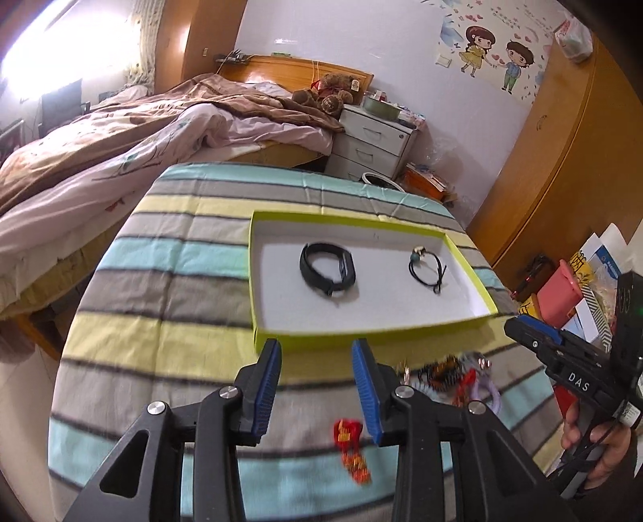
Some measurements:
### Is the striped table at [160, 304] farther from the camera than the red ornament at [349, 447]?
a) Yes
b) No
a) Yes

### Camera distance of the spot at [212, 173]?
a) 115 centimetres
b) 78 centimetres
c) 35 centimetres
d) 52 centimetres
c) 35 centimetres

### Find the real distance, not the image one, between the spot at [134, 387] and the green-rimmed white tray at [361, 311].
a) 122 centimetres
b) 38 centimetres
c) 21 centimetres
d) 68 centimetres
c) 21 centimetres

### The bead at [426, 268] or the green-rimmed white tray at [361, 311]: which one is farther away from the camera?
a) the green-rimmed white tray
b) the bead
b) the bead

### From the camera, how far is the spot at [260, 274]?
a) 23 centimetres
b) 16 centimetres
a) 23 centimetres

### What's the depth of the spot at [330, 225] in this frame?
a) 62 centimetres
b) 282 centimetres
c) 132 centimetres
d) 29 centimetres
d) 29 centimetres

